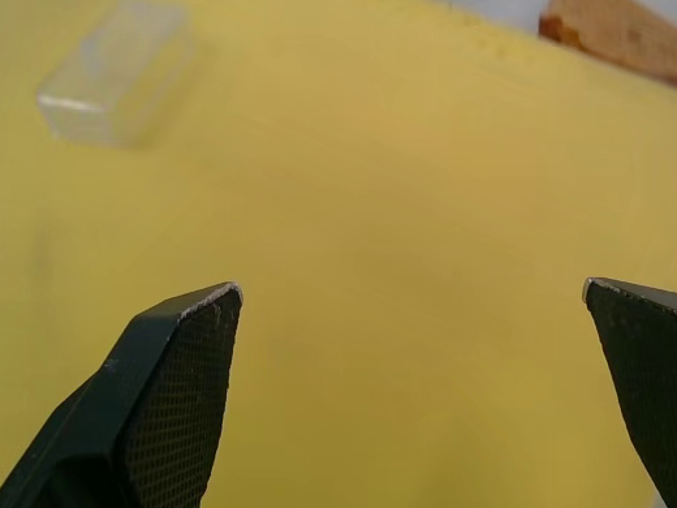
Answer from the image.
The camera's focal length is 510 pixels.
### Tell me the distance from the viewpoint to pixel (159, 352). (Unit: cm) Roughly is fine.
Approx. 7cm.

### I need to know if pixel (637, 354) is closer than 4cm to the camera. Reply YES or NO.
NO.

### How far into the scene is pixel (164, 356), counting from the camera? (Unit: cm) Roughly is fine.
Approx. 7cm.

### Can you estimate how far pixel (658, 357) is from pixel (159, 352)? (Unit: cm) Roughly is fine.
Approx. 7cm.

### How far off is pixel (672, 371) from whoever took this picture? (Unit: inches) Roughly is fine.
Approx. 3in.

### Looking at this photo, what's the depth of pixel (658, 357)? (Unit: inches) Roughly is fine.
Approx. 3in.

